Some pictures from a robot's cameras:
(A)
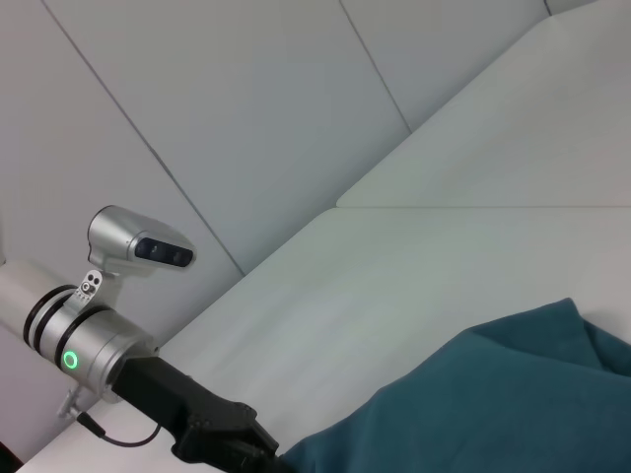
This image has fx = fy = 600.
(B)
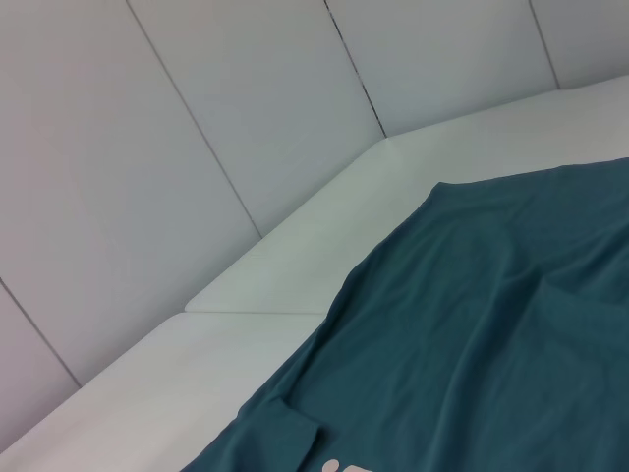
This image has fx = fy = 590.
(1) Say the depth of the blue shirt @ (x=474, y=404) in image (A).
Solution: About 32.3 centimetres
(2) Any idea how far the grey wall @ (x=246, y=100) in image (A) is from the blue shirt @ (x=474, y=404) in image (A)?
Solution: About 70.4 centimetres
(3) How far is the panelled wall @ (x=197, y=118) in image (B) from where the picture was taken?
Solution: About 99.9 centimetres
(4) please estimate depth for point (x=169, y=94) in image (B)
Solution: About 96.8 centimetres
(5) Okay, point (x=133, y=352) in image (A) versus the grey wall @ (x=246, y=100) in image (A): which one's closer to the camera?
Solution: Point (x=133, y=352) in image (A)
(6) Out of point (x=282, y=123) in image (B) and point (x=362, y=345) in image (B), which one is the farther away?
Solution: Point (x=282, y=123) in image (B)
